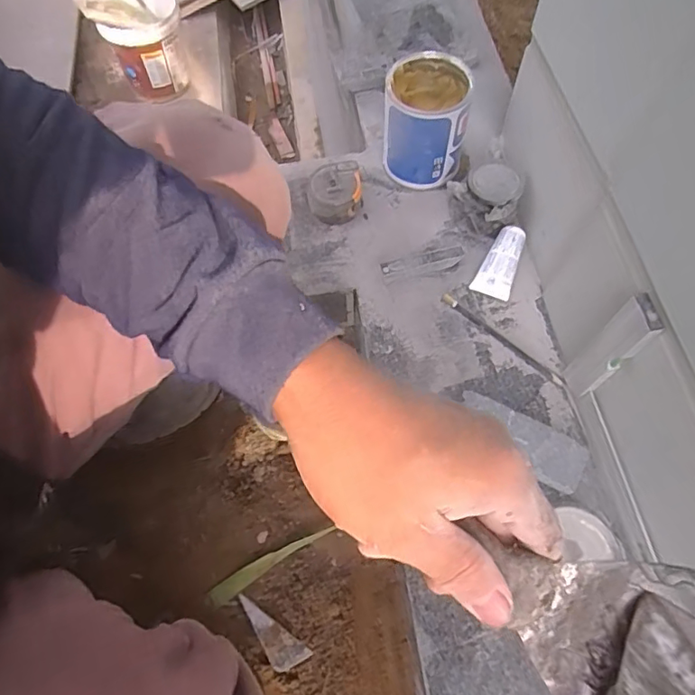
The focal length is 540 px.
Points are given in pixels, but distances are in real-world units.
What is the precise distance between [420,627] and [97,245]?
1.413 feet

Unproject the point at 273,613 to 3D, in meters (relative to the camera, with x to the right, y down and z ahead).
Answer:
(-0.081, 0.287, 0.579)

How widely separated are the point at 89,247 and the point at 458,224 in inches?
20.67

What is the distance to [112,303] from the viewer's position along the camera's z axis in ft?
0.777

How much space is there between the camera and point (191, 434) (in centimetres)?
66.8

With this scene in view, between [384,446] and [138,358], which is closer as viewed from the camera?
[384,446]

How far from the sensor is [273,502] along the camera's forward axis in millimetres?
620

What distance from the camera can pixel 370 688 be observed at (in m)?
0.553

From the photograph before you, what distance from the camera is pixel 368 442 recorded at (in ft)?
0.640

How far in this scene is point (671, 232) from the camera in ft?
2.196

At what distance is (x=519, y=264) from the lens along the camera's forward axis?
0.643m

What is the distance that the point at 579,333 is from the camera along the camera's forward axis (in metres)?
0.541

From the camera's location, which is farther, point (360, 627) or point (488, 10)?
point (488, 10)

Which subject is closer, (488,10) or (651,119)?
(651,119)

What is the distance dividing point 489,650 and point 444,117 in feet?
1.791

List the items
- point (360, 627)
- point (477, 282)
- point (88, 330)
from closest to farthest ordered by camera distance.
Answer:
1. point (88, 330)
2. point (360, 627)
3. point (477, 282)

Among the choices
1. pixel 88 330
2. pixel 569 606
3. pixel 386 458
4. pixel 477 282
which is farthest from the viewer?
pixel 477 282

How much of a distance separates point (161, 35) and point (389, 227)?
194.0 cm

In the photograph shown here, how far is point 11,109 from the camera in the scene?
0.734 ft

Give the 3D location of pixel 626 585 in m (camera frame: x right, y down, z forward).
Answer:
(0.118, 0.100, 0.225)

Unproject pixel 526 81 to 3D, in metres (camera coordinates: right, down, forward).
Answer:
(0.206, -0.306, 0.616)

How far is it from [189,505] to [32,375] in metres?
0.336

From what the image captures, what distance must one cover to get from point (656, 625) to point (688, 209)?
590 mm
